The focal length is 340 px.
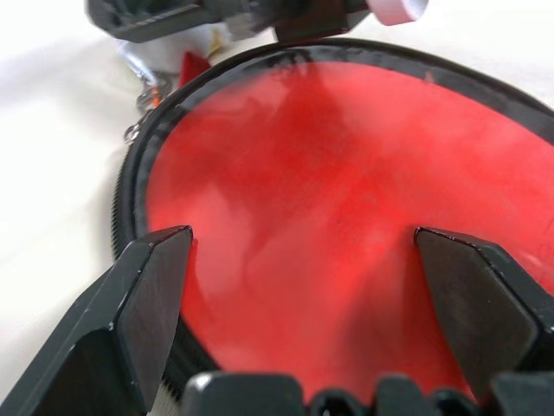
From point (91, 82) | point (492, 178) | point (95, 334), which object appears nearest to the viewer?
point (95, 334)

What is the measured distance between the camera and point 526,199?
11.7cm

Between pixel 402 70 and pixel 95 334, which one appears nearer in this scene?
pixel 95 334

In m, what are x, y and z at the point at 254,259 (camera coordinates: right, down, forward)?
(-0.007, 0.016, 0.107)

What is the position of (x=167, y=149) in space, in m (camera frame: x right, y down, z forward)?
(-0.042, -0.023, 0.131)

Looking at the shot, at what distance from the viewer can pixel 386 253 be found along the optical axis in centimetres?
10.7

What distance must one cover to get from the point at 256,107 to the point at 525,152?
0.353 ft

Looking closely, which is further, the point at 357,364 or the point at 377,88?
the point at 377,88

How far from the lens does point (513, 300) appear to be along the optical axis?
2.50 inches

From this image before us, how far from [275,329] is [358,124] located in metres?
0.090

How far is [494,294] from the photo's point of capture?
0.223 ft

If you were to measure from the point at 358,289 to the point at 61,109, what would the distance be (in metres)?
0.158

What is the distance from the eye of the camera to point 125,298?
6.2 centimetres

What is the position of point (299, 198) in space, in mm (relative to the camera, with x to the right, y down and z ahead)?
(8, -4, 121)

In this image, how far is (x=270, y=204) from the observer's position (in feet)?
0.391

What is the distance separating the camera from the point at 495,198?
119 millimetres

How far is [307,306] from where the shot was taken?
3.86 inches

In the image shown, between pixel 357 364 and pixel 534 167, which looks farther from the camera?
pixel 534 167

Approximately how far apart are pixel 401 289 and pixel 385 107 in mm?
84

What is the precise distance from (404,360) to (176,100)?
0.125m

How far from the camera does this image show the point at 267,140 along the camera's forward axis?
138mm

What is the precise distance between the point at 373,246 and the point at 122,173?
0.291 feet

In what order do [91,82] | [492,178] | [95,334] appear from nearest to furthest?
1. [95,334]
2. [492,178]
3. [91,82]
